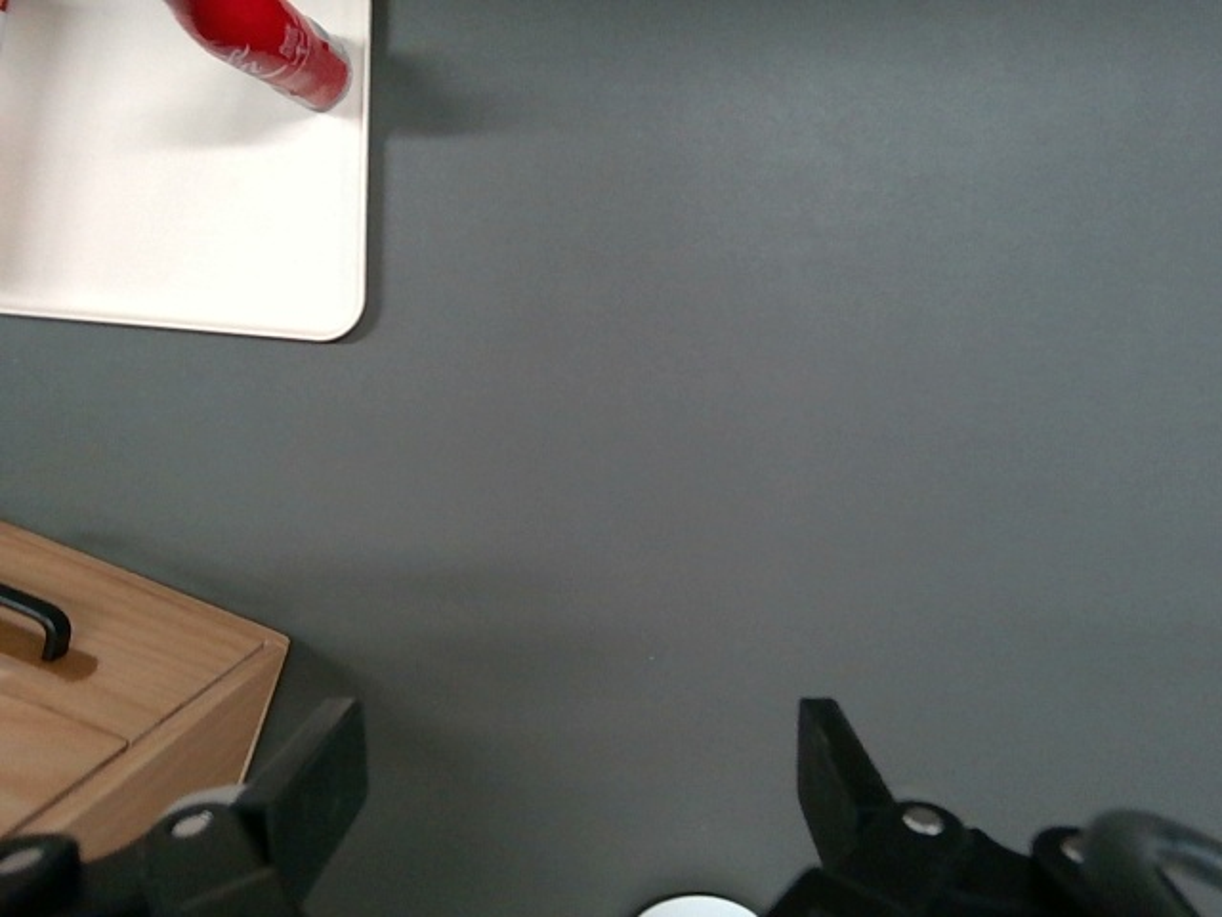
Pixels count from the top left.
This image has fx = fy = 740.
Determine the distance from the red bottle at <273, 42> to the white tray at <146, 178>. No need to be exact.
Approx. 18 cm.
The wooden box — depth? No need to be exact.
Approx. 49 cm.
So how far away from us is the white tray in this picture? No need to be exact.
Approx. 52 cm.
